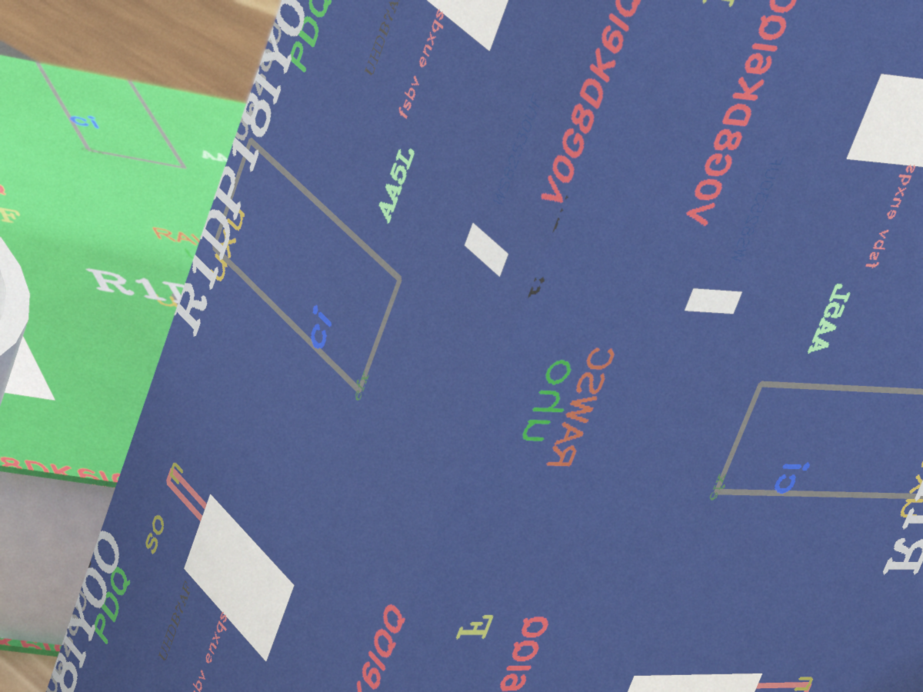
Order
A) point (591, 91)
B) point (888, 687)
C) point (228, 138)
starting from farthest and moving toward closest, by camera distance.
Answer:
point (228, 138) → point (888, 687) → point (591, 91)

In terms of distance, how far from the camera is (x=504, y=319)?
400mm

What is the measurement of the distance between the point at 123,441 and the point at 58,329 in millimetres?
37

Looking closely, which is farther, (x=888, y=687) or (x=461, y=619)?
(x=888, y=687)

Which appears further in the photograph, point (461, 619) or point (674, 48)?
point (461, 619)

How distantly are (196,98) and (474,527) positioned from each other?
1.028 feet

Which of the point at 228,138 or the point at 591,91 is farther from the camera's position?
the point at 228,138

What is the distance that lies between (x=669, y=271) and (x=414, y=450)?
0.036 metres

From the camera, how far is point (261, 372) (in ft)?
1.434

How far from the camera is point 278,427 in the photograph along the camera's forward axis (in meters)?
0.434

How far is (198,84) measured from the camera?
2774 mm

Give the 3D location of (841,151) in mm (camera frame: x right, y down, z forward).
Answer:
(43, -22, 412)

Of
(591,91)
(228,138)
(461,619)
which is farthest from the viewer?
(228,138)

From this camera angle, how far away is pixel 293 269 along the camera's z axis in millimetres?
433

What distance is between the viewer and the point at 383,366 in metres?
0.418

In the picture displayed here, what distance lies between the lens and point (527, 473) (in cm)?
41.1

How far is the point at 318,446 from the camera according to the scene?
427mm

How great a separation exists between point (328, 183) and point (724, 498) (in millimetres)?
61

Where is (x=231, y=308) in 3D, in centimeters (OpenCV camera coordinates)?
(-2.8, -0.5, 44.3)

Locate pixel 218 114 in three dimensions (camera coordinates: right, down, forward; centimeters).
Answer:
(-4.8, -4.6, 70.7)

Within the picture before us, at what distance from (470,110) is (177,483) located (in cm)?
7.2

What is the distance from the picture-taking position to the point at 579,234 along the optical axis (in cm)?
39.7

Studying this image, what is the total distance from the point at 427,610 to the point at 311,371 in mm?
34
